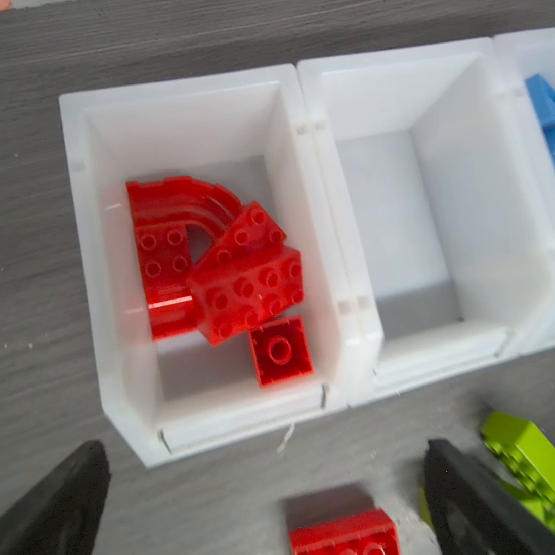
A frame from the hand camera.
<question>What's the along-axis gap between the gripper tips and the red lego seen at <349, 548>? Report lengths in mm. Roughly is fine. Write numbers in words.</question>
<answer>Fifty-one millimetres</answer>
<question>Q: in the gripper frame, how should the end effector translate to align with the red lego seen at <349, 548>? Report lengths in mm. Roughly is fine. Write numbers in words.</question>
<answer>Right: fifty-four millimetres and down: one hundred forty-seven millimetres</answer>
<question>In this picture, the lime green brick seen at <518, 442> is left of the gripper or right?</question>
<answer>Right</answer>
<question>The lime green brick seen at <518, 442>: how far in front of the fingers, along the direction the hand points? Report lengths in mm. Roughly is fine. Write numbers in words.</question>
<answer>Eighty-two millimetres</answer>
